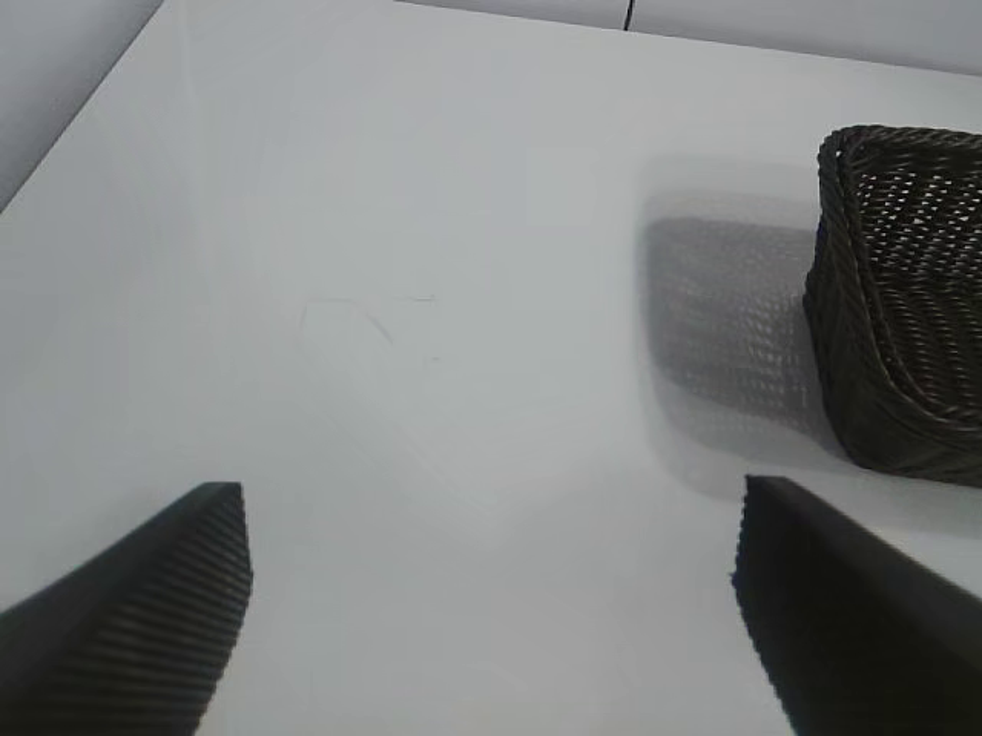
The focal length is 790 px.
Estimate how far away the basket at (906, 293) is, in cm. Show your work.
Real size: about 19.5 cm
Opposite edges: (892, 128), (892, 474)
Size in pixels = 474 - 128 = 346 px
Depth = focal length * real size / size in pixels = 790 * 19.5 / 346 = 44.5 cm
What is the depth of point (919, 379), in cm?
44.7
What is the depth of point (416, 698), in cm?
32.4
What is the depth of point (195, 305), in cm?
43.7
